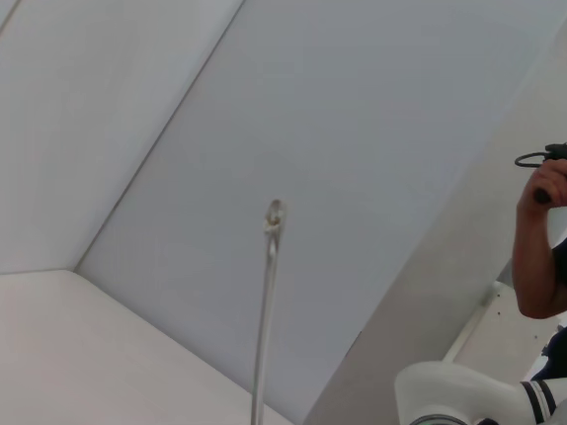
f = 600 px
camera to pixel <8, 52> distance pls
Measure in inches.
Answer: 19.6
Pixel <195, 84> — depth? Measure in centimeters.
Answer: 86.2
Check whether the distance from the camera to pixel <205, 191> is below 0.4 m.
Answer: No
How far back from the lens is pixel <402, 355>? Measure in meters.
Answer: 1.759
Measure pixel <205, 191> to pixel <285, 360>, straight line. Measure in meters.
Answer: 0.264
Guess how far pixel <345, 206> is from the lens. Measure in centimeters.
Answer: 83.8
